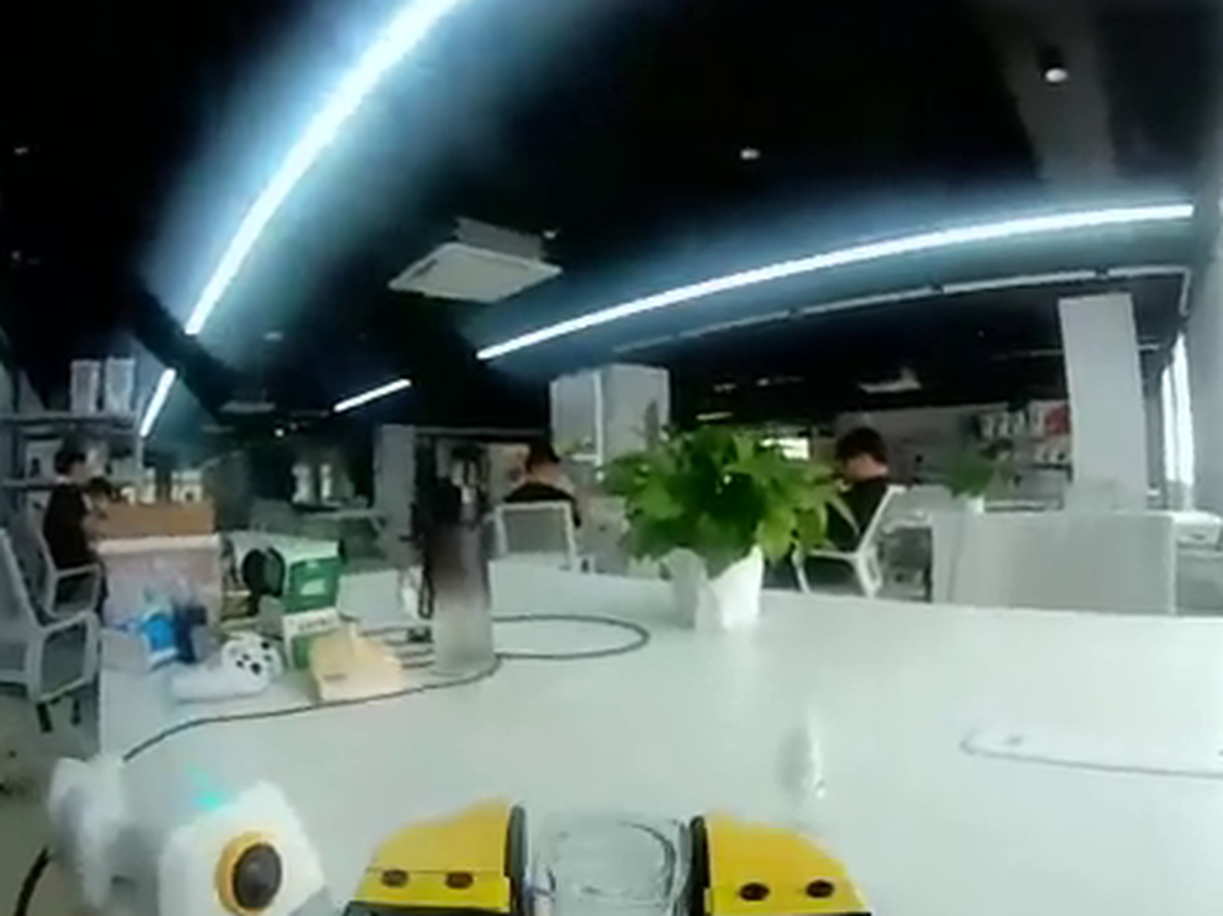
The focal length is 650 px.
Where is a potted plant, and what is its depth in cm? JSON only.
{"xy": [711, 505], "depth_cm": 89.4}
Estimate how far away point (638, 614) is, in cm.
114.1
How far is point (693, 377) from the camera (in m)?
5.708
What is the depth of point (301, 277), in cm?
389.6
